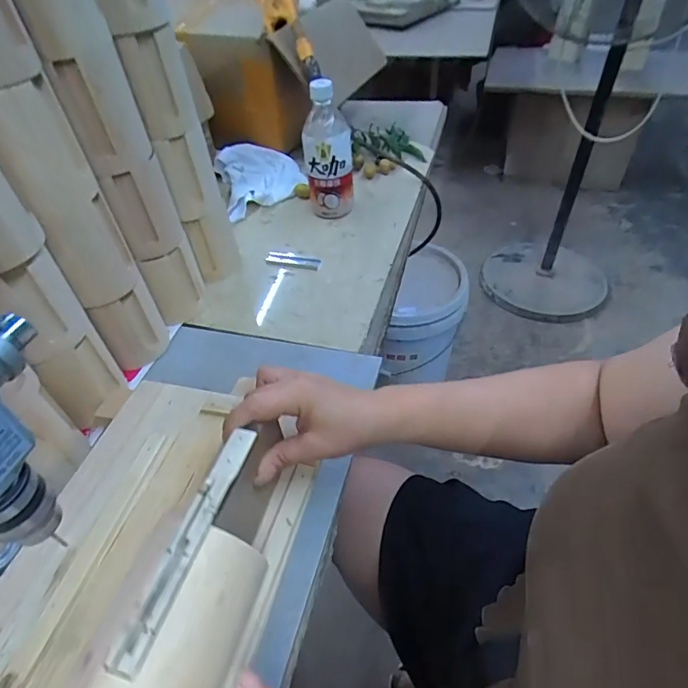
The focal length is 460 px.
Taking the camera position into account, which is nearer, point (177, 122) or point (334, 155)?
point (177, 122)

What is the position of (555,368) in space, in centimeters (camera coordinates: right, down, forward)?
(16.7, 1.9, 36.8)

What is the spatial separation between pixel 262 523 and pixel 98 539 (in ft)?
0.453

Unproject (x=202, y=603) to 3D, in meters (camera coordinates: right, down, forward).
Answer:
(-0.079, 0.145, 0.259)

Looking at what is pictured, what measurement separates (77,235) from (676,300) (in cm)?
185.0

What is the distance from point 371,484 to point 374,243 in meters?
0.327

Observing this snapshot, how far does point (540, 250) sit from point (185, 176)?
57.57 inches

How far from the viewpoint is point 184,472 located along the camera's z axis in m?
0.404

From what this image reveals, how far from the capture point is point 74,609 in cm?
33.5

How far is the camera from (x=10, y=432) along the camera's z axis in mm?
206

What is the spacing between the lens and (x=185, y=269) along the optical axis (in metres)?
0.554

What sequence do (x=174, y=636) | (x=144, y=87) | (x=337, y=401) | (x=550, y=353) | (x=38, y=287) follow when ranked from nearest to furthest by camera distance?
(x=174, y=636) < (x=337, y=401) < (x=38, y=287) < (x=144, y=87) < (x=550, y=353)

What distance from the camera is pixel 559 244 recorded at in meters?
1.587

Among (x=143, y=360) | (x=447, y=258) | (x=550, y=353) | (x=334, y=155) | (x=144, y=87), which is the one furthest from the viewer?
(x=550, y=353)

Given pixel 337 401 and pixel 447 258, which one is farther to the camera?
pixel 447 258

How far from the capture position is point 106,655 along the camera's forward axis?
237mm

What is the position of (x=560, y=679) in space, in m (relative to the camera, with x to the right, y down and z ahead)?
(0.092, 0.143, 0.198)

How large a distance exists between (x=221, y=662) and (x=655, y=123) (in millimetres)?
2655

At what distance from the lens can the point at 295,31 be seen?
0.703 metres

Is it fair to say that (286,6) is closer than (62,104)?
No

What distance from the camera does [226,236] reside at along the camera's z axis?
0.635m

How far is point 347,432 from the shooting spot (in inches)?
13.61

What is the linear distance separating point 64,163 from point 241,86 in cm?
47.6
